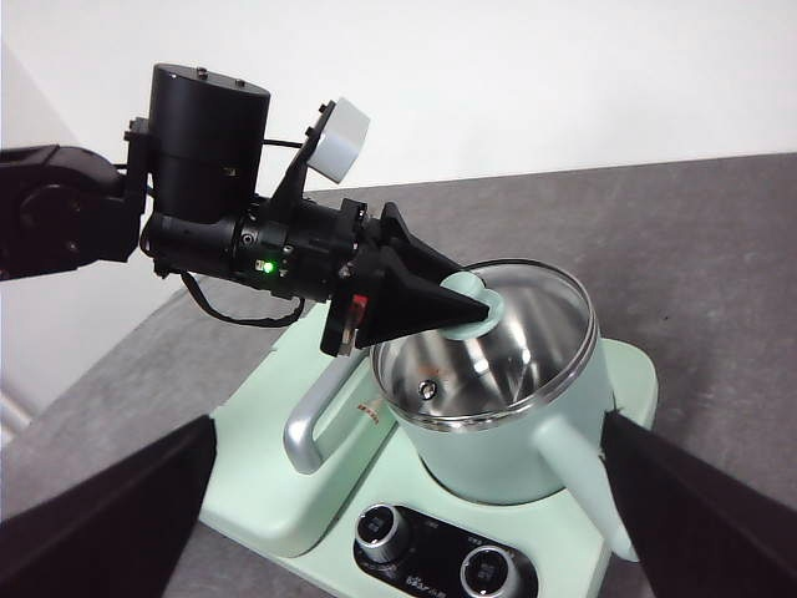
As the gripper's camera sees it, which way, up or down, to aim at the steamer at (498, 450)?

down

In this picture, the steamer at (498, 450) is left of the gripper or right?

right

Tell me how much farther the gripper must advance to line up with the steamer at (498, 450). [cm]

~18.2cm

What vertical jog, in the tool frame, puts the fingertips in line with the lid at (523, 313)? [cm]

7.3cm down

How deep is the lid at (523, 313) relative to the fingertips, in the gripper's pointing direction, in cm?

~24.1cm

